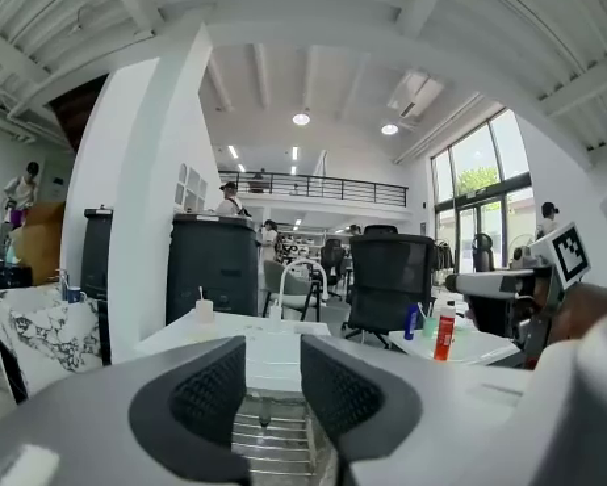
- Quick one: depth of the point at 149,206? In cm, please. Number only.
= 75.7
- Find any table and give the pixel. Not visible? Then just say "skip".
= 259,335
- Does the point at 317,292 lie farther from the camera than the point at 103,304?
= yes
